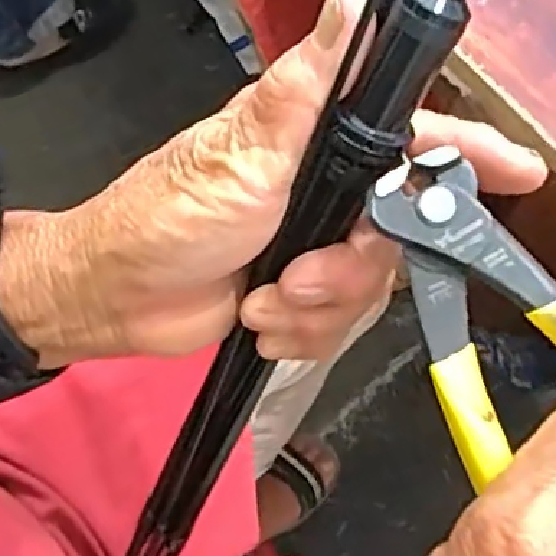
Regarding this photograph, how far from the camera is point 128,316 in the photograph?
0.257 metres

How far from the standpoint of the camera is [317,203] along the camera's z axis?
238 millimetres

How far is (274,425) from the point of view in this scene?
0.626 metres

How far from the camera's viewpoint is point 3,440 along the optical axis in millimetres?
434

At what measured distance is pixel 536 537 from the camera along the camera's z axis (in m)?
0.192

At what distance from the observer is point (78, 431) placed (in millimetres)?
471

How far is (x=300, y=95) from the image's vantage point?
0.713 feet

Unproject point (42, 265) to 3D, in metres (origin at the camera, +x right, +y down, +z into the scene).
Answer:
(-0.073, -0.004, 0.256)

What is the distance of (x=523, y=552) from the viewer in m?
0.191

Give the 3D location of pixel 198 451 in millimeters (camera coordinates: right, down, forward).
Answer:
(-33, 70, 343)

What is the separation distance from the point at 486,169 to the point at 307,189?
0.164 ft

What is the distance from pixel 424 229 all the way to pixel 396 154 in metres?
0.021

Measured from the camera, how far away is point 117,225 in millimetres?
241

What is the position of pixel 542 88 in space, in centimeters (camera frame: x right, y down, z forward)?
(11.8, -8.5, 37.1)

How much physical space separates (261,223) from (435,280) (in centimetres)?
5.1

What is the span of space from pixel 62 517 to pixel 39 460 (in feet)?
0.108
